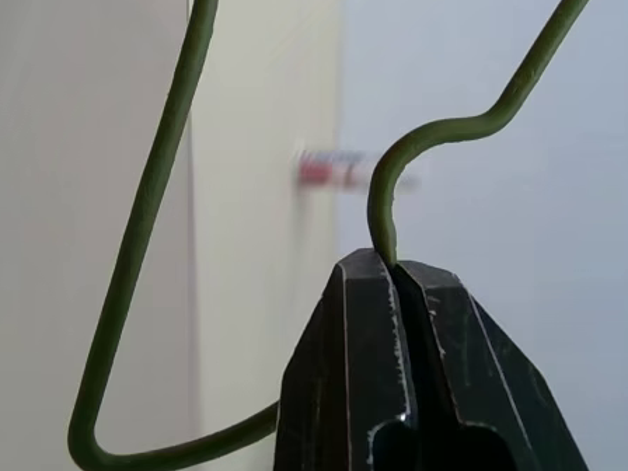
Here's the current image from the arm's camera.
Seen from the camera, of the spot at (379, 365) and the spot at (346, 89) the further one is the spot at (346, 89).
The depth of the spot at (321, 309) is 7.4 centimeters.
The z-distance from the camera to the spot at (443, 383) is 6.2 centimeters.
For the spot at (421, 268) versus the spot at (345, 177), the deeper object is the spot at (345, 177).
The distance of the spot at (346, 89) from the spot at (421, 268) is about 56.4 centimeters.
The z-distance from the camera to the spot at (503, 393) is 6.1 centimeters.
